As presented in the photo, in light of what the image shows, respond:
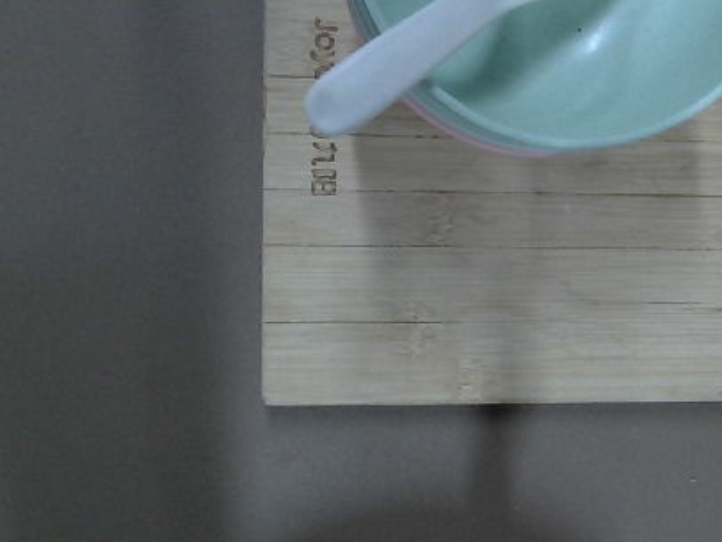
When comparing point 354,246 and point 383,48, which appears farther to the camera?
point 354,246

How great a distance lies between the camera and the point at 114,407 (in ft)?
1.124

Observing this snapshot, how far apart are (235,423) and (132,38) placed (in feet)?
0.531

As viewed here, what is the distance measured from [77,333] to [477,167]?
0.174 meters

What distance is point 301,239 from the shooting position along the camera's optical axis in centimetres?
32.9

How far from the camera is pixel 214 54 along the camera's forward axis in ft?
1.106

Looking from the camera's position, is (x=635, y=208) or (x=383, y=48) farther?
(x=635, y=208)

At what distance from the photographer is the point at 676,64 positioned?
9.93 inches

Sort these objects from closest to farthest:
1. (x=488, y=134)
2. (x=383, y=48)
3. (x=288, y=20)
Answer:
1. (x=383, y=48)
2. (x=488, y=134)
3. (x=288, y=20)

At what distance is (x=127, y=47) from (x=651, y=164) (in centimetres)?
21.8

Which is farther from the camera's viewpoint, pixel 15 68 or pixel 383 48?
pixel 15 68

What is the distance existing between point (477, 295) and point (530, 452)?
0.071 meters

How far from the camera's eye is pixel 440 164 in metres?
0.327

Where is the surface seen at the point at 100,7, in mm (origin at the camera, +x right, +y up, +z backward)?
(-104, 106, -337)

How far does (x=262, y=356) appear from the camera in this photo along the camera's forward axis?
13.08 inches

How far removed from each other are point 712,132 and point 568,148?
129 millimetres

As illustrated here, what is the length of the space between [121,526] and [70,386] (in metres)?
0.060

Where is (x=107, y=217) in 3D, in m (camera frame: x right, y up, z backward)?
(-0.101, 0.022, -0.340)

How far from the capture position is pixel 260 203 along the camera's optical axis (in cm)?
33.9

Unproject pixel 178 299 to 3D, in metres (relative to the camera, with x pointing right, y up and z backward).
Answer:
(-0.073, -0.011, -0.341)

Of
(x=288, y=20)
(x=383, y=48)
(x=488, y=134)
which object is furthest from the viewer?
(x=288, y=20)

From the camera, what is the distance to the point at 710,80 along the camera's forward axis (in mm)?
236

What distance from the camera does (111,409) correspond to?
13.49 inches
